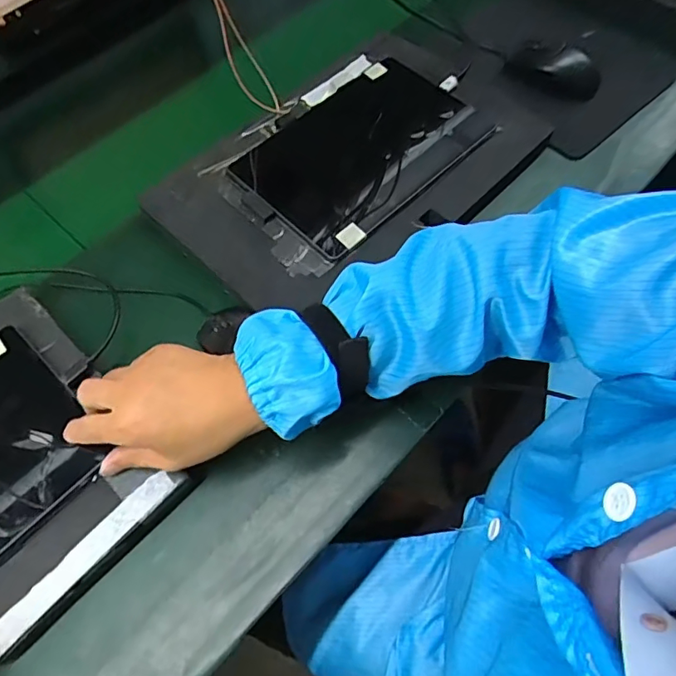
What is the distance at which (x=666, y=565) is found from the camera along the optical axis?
27.2 centimetres

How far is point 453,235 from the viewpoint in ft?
1.270

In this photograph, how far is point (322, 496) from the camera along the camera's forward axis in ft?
1.423

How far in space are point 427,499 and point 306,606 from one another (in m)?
0.504

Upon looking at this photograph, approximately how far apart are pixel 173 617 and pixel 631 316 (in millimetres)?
386

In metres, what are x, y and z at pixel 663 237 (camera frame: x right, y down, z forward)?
(0.193, -0.059, 0.309)

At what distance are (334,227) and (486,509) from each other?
0.617m

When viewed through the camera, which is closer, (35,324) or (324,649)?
(35,324)

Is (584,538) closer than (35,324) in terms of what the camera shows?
Yes

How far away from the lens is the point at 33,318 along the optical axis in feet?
1.600

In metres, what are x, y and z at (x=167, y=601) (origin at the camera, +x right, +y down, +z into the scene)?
(-0.131, 0.203, 0.401)

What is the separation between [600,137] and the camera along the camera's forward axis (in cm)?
58.1

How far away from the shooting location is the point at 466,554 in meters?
0.459

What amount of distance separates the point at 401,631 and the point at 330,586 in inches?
3.54

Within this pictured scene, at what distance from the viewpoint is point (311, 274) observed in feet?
1.665

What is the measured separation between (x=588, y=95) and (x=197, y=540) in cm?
66.5

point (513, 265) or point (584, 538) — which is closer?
point (584, 538)

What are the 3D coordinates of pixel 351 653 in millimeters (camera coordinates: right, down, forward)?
(15, 340, 562)

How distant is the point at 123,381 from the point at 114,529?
11.7 cm

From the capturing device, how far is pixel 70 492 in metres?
0.409

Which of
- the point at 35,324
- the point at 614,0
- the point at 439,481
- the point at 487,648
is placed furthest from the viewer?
the point at 439,481

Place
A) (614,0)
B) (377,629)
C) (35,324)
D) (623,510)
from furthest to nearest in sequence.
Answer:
(614,0), (377,629), (35,324), (623,510)

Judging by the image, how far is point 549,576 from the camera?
0.321m
